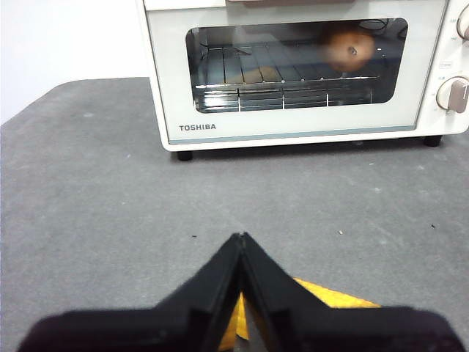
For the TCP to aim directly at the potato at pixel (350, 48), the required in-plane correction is 0.112 m right and 0.074 m up.
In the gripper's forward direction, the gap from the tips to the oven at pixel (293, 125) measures 0.277 m.
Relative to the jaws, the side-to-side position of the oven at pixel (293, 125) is 0.061 m right.
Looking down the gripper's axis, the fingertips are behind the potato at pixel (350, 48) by 0.261 m.
